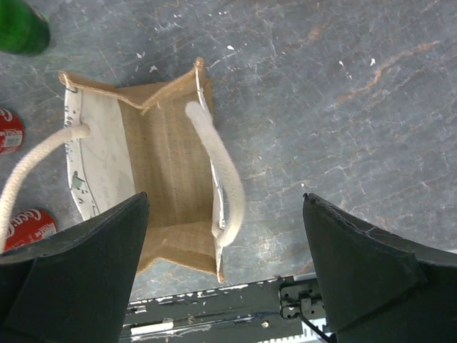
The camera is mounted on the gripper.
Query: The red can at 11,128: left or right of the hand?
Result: left
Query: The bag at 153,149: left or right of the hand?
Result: left
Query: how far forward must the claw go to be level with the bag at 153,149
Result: ~20.0 cm
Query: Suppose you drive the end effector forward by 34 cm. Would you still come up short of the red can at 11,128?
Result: no
